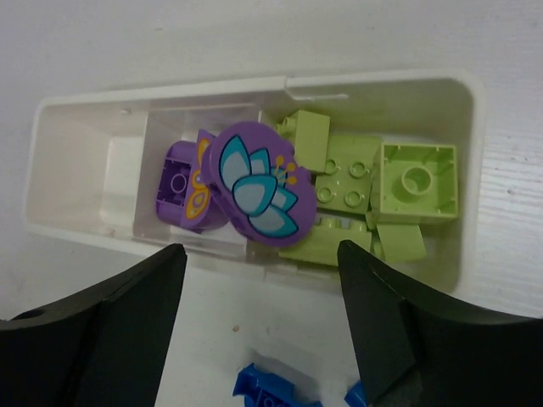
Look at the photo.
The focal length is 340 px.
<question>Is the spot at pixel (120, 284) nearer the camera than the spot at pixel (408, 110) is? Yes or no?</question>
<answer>yes</answer>
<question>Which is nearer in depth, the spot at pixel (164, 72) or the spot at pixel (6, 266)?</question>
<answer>Closer: the spot at pixel (164, 72)</answer>
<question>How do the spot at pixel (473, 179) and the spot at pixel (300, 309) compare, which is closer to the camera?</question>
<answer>The spot at pixel (473, 179), I think.</answer>
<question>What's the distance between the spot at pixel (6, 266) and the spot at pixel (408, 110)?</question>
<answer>approx 16.0 inches</answer>
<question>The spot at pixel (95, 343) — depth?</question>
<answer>Close to 3.0 inches.</answer>
